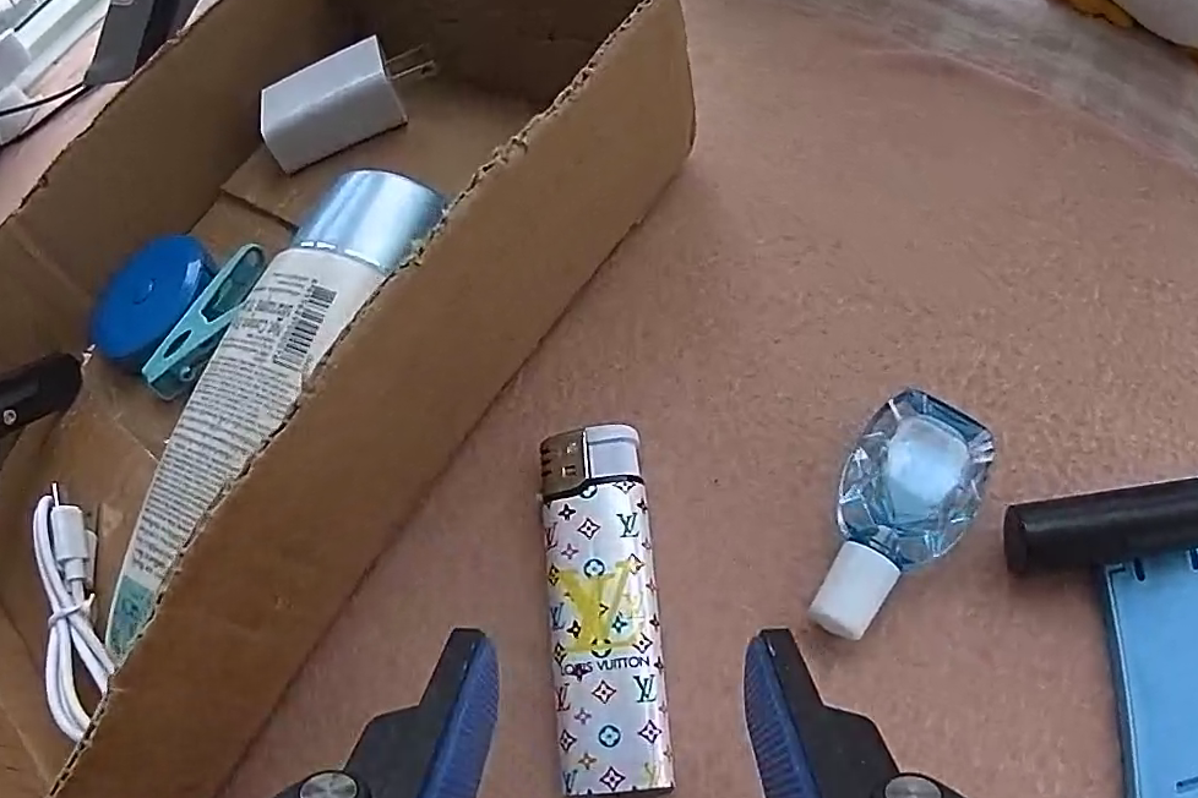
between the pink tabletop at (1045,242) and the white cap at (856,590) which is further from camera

the pink tabletop

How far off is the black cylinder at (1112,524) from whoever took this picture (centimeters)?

13.6 cm

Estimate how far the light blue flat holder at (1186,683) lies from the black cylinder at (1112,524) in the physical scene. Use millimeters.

43 mm

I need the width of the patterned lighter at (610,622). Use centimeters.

2.3 cm

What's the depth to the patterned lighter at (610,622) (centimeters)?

15.3 cm

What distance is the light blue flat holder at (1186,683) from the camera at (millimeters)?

129 mm

